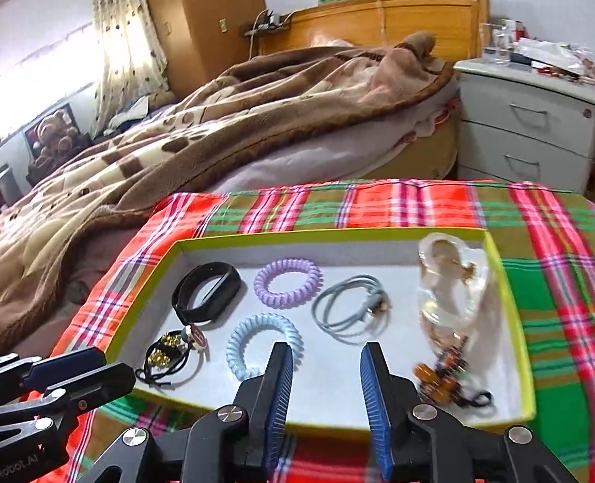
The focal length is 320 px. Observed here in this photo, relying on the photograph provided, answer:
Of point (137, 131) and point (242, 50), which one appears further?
point (242, 50)

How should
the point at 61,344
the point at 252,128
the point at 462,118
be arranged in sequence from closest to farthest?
the point at 61,344
the point at 252,128
the point at 462,118

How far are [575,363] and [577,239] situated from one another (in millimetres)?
143

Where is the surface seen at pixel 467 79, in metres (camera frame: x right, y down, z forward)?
(0.424, -0.433, 0.662)

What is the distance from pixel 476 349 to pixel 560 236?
0.16m

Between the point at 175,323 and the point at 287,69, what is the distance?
4.049 ft

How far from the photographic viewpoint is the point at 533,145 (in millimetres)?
612

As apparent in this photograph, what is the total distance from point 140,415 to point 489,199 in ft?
1.23

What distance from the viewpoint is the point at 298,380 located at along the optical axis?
0.616ft

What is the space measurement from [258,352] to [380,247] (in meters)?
0.12

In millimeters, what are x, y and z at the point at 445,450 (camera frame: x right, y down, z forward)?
(33, 47, 55)

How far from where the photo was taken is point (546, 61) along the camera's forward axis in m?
0.57

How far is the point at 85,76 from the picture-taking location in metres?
1.81

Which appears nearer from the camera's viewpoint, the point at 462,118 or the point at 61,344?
the point at 61,344

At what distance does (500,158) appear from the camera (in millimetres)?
708

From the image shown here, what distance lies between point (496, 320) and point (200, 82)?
209.6 cm

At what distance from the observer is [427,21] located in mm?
957

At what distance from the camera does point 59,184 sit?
3.255ft

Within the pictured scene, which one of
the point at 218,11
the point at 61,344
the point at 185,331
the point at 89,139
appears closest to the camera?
the point at 185,331

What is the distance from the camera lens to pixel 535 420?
0.12 m

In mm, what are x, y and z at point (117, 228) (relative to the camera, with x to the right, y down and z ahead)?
(-299, -29, 467)

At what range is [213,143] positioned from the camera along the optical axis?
56.6cm

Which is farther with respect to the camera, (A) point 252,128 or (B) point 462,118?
(B) point 462,118
